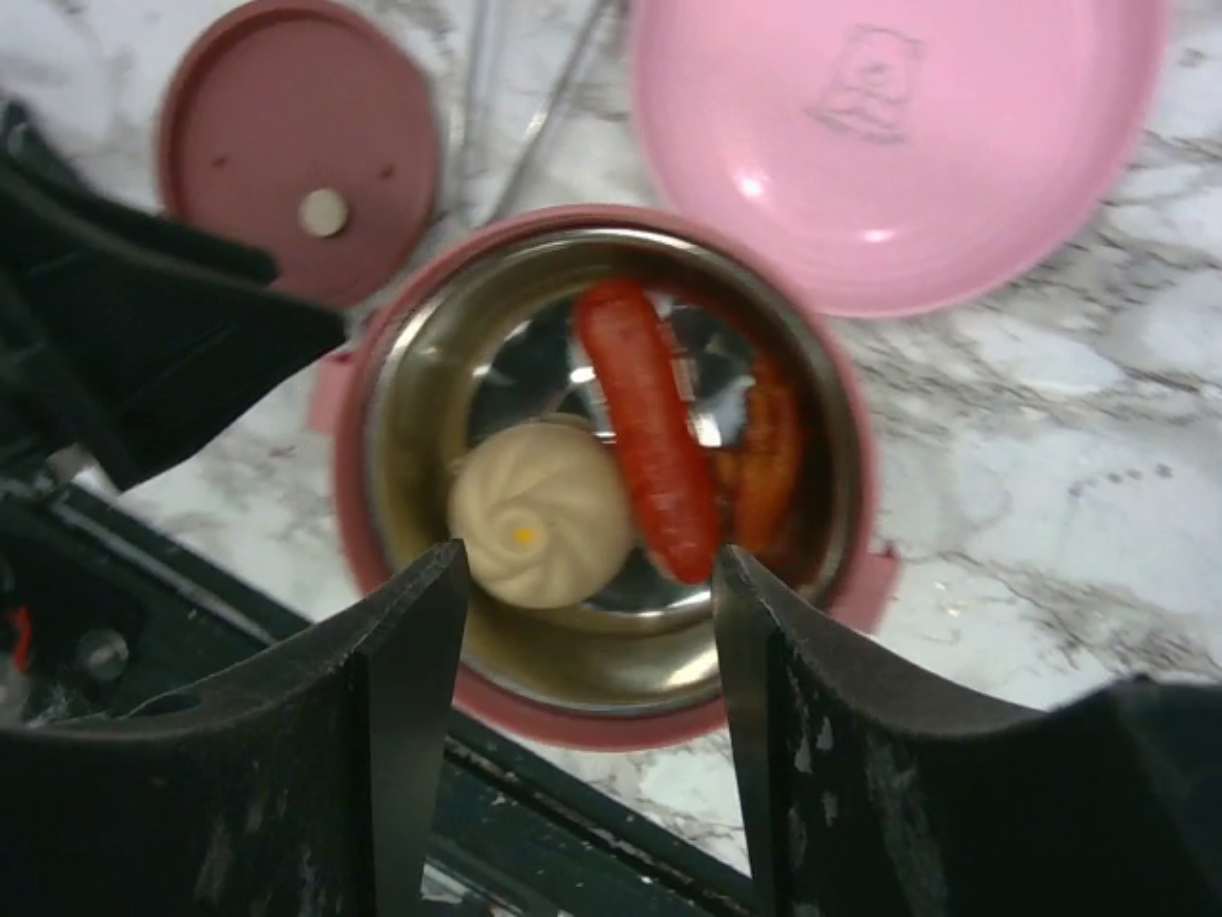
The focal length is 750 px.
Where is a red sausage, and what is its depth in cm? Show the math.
Pixel: (621, 333)
Endpoints: (604, 281), (700, 581)
Size in pixels = √((700 - 604)² + (581 - 281)²) = 315 px
Physical size ≈ 9.4 cm
Distance from the camera = focal length · physical size / size in pixels = 750 · 9.4 / 315 = 22.4 cm
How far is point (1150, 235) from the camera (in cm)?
30.7
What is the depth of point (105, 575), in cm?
41.3
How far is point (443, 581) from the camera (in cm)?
12.7
